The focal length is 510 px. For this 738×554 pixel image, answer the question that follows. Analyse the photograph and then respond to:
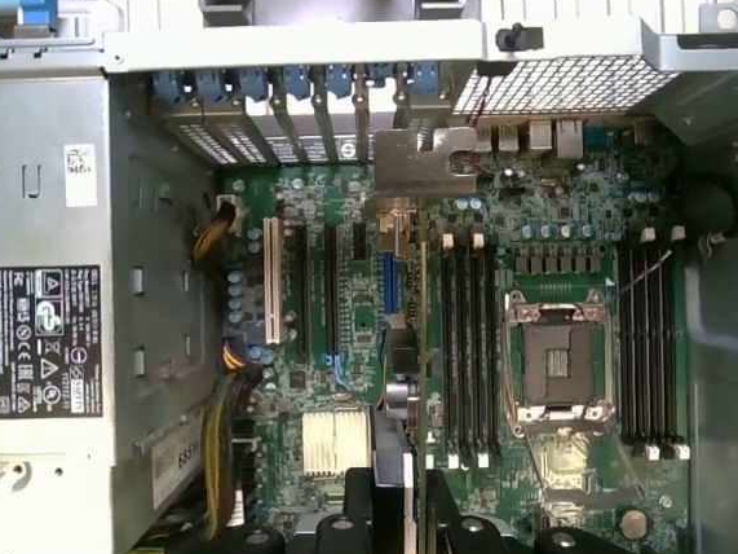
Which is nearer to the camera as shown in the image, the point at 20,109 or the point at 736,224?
the point at 20,109

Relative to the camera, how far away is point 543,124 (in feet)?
1.09

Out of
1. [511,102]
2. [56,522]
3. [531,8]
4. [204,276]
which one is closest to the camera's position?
[56,522]

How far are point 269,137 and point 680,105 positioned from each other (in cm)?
23.3

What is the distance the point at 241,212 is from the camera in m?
0.35

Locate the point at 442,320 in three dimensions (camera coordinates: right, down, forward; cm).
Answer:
(5.1, 3.0, 35.6)

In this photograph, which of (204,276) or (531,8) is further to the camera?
(531,8)

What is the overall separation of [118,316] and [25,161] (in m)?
0.08

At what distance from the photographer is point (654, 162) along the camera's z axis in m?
0.36

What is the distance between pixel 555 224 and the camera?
360mm

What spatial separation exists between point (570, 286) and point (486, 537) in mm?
295

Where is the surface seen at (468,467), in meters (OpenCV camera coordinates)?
(0.068, 0.130, 0.345)

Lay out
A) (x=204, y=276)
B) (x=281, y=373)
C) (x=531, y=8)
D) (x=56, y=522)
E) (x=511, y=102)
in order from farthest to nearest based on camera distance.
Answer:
(x=531, y=8) → (x=281, y=373) → (x=204, y=276) → (x=511, y=102) → (x=56, y=522)

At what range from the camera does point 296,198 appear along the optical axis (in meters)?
0.36

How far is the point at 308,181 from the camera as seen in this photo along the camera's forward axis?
36.1cm

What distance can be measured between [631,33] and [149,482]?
0.29 metres

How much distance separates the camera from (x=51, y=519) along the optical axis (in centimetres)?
20.7

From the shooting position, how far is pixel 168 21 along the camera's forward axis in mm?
385

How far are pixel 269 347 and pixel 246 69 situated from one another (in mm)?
188

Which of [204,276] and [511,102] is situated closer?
[511,102]

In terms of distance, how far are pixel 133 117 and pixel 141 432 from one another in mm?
147

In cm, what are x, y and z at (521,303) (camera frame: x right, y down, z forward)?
(10.5, 1.8, 35.5)

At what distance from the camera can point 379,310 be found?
0.36m
